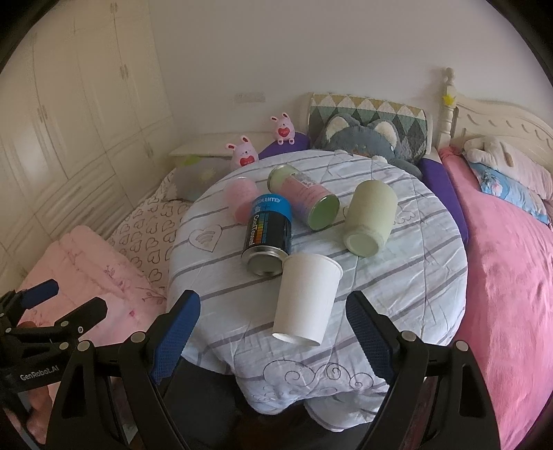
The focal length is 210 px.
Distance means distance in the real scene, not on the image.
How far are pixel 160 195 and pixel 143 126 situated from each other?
789mm

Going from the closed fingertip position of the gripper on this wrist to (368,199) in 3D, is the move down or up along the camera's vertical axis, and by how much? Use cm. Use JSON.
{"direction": "up", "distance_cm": 9.1}

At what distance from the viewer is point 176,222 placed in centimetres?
113.1

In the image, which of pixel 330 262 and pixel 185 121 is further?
pixel 185 121

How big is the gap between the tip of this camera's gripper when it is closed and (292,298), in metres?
0.085

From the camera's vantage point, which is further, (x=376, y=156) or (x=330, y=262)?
(x=376, y=156)

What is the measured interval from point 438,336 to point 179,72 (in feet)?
7.183

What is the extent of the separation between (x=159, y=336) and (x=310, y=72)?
1432 millimetres

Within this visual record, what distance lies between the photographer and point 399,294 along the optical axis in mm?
238

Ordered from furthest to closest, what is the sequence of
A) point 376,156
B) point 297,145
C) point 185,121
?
point 185,121
point 297,145
point 376,156

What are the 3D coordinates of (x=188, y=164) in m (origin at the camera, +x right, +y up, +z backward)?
(-0.565, 0.486, -1.297)

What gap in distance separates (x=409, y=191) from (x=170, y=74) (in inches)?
81.84

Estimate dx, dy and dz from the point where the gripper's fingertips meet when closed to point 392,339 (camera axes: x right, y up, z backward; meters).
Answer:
(0.046, -0.004, 0.061)

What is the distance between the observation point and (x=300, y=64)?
3.256 ft

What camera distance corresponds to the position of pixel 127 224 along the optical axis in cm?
121.1

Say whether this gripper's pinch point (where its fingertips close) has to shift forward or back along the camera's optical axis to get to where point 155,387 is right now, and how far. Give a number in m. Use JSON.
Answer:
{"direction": "back", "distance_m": 0.081}

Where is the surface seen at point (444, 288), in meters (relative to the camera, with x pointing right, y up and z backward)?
(0.248, -0.073, -0.226)

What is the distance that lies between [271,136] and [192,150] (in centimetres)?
61.4

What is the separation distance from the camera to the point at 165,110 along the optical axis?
1609 mm

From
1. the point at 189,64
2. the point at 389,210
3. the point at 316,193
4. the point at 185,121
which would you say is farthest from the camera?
the point at 185,121

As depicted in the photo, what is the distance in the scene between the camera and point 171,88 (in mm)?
1465

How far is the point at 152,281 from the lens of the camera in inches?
33.52

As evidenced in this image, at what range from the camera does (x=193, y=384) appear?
0.345 metres

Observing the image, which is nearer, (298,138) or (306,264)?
(306,264)

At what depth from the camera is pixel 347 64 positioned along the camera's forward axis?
0.870 meters

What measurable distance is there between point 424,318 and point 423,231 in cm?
17.0

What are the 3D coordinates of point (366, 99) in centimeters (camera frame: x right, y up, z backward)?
(52.3, 76.8, -92.2)
